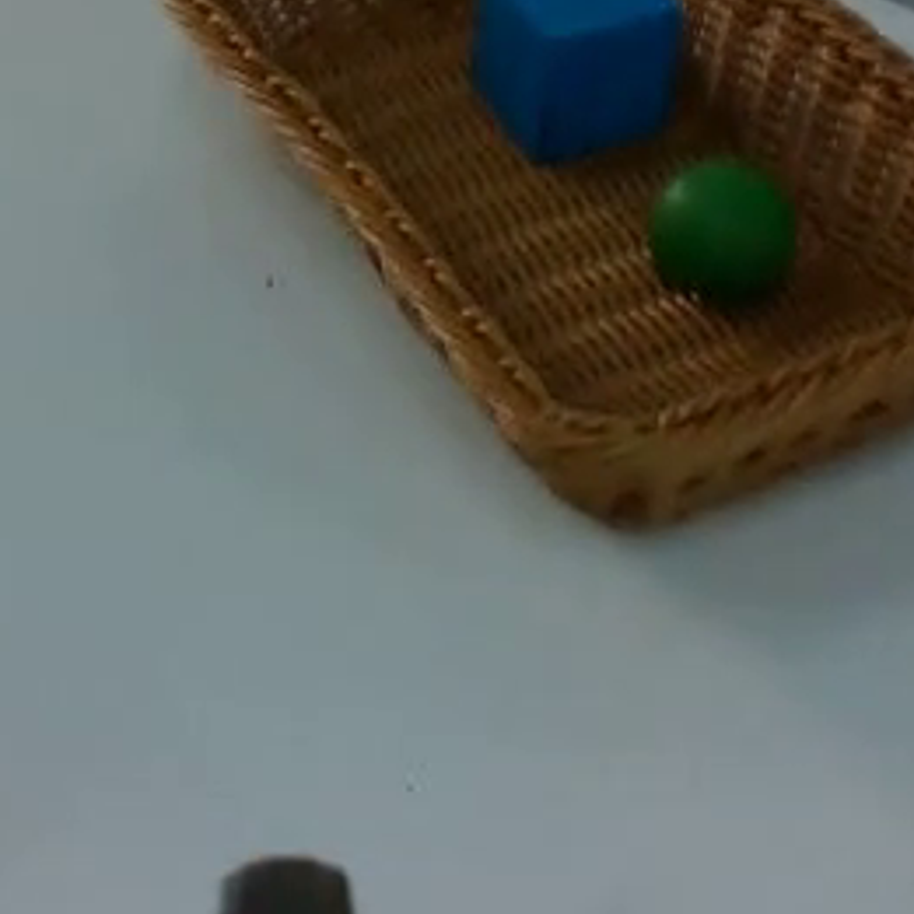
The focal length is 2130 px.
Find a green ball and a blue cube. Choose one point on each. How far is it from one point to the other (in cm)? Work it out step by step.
Green ball: at (726, 229), depth ≈ 65.1 cm
Blue cube: at (579, 36), depth ≈ 68.7 cm
Difference in the image plane ≈ 7.6 cm
Depth difference = 68.7 - 65.1 = 3.6 cm
Total distance = √(difference in the image plane² + depth difference²) = √(7.6² + 3.6²) = 8.4 cm
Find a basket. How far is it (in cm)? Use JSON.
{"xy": [873, 176], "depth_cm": 68.2}
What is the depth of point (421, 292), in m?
0.614
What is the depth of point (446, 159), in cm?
72.6
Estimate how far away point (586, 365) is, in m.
0.655
